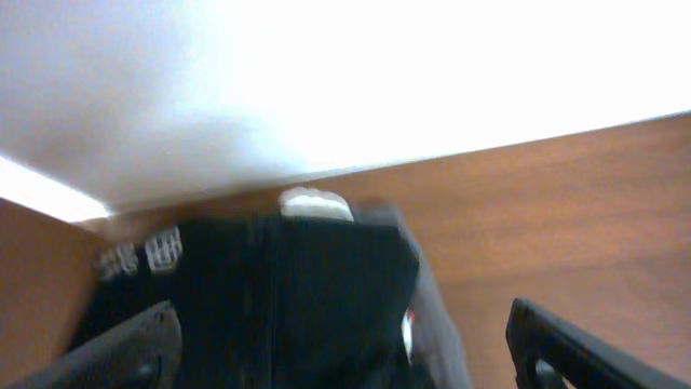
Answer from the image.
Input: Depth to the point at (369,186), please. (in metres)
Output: 0.430
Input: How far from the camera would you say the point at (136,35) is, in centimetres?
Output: 24.5
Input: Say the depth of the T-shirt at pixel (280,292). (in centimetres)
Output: 25.2
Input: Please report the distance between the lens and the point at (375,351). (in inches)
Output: 9.5
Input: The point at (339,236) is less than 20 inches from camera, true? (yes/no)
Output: yes
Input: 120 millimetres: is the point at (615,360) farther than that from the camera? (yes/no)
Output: no
